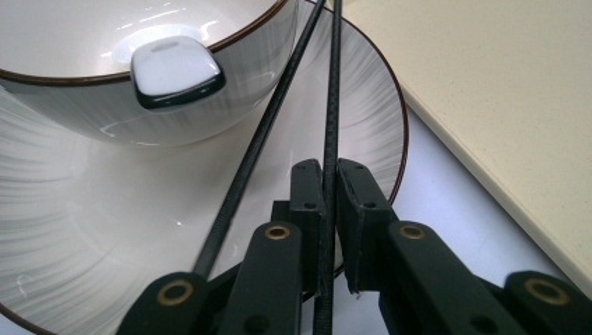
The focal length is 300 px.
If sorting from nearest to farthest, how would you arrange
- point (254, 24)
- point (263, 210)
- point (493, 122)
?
point (254, 24) → point (263, 210) → point (493, 122)

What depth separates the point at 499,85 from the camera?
6.70 inches

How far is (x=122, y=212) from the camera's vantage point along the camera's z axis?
0.133 m

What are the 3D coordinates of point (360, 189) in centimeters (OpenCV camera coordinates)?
(1.8, 0.6, 8.4)

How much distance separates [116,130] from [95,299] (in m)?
0.062

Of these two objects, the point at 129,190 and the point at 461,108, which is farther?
the point at 461,108

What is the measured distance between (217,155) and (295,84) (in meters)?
0.059

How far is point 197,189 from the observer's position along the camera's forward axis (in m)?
0.138

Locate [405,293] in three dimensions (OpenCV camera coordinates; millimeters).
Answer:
(22, 25, 60)

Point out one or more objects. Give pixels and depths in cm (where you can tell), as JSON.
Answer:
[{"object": "bowl", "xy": [138, 105]}, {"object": "plate", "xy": [126, 210], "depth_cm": 13.3}]

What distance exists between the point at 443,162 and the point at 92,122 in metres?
0.146

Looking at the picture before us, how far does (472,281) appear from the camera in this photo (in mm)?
54

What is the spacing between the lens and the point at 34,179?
0.434ft

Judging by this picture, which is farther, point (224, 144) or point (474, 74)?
point (474, 74)

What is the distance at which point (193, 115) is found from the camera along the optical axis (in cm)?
9.8

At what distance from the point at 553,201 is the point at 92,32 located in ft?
0.718

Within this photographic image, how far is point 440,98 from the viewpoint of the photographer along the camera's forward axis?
165 millimetres

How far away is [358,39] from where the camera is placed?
0.499ft
